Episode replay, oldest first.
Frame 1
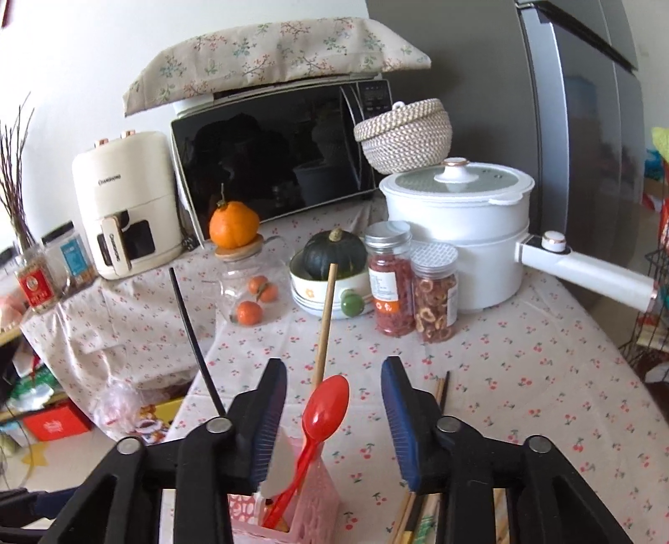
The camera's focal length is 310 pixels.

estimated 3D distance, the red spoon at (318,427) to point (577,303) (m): 0.454
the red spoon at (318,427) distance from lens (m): 0.166
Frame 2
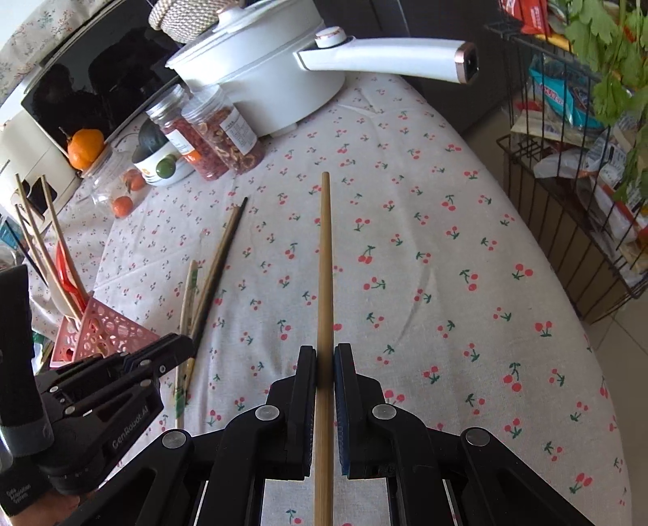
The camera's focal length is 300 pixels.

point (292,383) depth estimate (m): 0.082
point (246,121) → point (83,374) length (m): 0.354
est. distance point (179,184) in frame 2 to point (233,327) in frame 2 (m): 0.318
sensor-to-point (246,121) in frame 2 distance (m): 0.364
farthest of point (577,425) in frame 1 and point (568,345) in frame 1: point (568,345) in frame 1
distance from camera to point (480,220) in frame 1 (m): 0.349
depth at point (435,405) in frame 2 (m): 0.172
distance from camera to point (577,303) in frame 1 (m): 0.387
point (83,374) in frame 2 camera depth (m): 0.147
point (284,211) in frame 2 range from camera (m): 0.322
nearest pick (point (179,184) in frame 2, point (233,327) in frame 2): point (233,327) in frame 2
